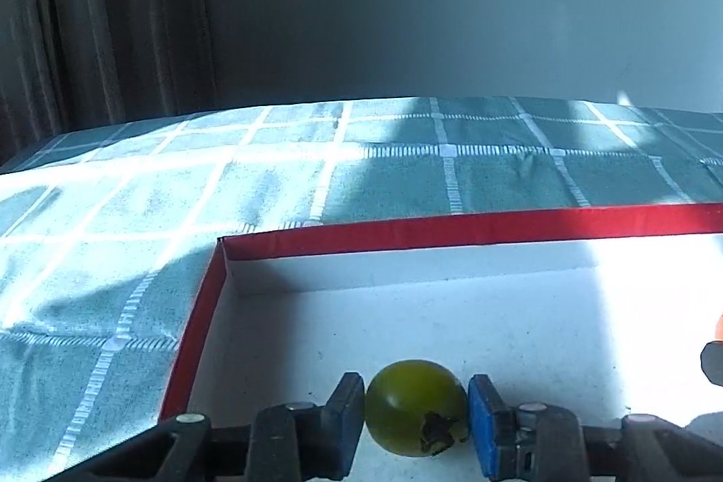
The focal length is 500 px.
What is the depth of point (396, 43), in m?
1.004
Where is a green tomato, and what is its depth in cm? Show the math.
Location: (415, 402)
Endpoints: (413, 359), (418, 456)
Span in pixels = √((418 − 413)² + (456 − 359)²) = 97 px
Actual span ≈ 3.0 cm
Depth = focal length × actual span ÷ span in pixels = 500 × 3.0 ÷ 97 = 15.5 cm
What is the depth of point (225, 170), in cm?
37.1
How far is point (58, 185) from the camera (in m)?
0.367
